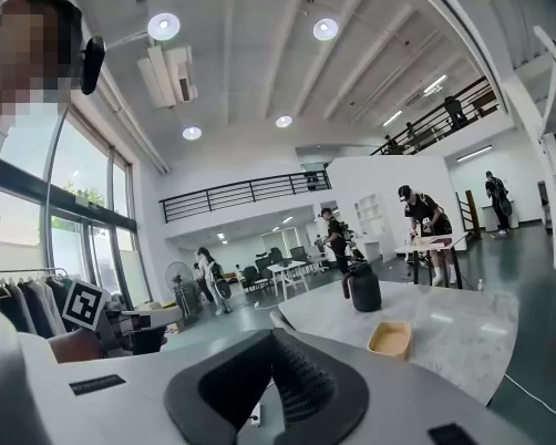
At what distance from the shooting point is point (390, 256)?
3923 millimetres

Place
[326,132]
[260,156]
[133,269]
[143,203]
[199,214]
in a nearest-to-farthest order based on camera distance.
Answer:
1. [133,269]
2. [143,203]
3. [199,214]
4. [260,156]
5. [326,132]

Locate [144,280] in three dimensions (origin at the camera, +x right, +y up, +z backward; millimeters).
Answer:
(-3247, -1318, -3208)

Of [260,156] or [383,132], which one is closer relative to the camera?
[260,156]

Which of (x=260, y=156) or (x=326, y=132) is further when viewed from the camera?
(x=326, y=132)

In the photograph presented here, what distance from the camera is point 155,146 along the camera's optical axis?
5026 millimetres

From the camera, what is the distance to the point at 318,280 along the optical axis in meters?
4.121

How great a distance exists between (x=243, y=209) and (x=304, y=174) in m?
2.782

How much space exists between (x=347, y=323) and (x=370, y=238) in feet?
13.971

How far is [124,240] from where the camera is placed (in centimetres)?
304.4

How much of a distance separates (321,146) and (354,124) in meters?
2.484

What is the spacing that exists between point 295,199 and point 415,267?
4544mm

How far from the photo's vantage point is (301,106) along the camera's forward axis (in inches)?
238.87

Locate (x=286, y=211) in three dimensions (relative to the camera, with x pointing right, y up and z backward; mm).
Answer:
(295, 376, -5929)

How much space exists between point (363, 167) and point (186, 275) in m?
5.565

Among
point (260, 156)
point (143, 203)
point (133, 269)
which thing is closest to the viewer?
point (133, 269)

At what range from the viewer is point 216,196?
5.325 meters

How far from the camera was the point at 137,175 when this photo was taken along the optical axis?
372.0cm

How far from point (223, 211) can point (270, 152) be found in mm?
2916

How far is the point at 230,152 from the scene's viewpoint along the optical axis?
576.1cm

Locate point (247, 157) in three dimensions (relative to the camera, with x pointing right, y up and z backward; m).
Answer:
(-1.082, 2.356, -5.883)

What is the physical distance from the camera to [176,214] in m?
4.926

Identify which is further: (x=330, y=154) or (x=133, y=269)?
(x=330, y=154)
